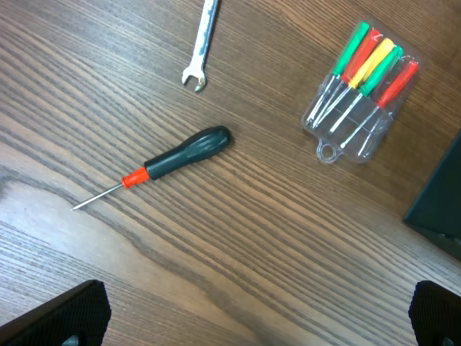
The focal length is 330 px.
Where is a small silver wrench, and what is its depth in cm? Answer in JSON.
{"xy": [194, 71], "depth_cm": 27.6}
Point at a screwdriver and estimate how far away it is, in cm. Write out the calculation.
Pixel: (207, 143)
Edges: (74, 209), (229, 132)
Apparent size = sqrt((229 - 74)^2 + (209 - 132)^2) = 173 px
Actual size ≈ 14.9 cm
Distance = focal length * actual size / apparent size = 330 * 14.9 / 173 = 28.4 cm
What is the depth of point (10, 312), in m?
0.28
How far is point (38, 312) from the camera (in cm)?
7.1
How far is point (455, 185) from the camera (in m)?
0.29
